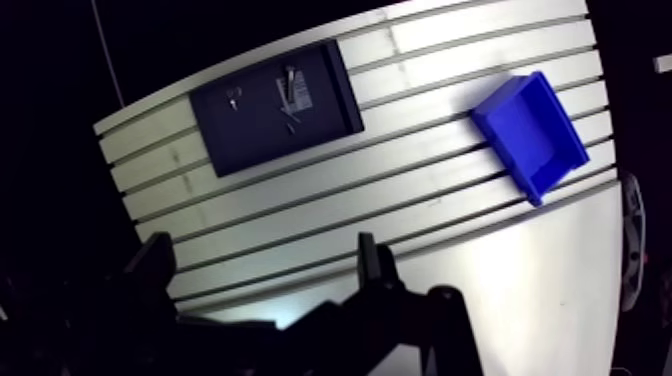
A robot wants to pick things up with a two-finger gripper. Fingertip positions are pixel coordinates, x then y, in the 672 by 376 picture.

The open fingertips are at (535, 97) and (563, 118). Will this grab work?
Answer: No

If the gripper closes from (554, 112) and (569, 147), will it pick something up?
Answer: No

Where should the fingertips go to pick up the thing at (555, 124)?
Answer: [[536, 120], [563, 96]]

